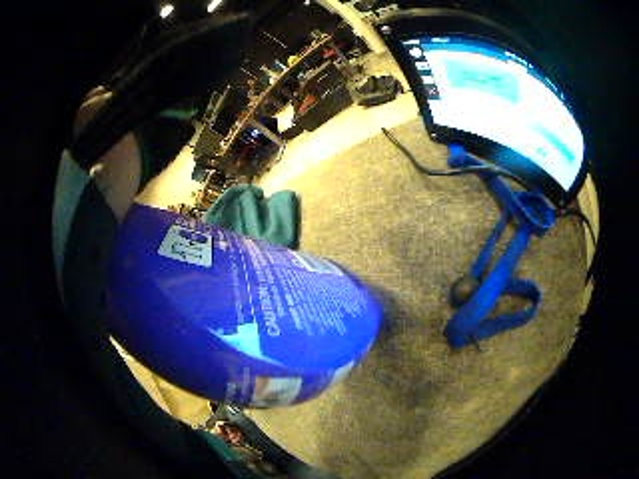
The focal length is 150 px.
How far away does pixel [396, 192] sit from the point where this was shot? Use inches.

4.0 in

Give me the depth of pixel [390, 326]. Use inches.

3.1 in

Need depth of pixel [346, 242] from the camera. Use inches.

4.8 in

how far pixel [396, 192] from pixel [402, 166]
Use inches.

0.9 in

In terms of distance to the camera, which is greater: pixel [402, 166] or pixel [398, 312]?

pixel [402, 166]

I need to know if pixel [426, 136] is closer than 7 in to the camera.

yep

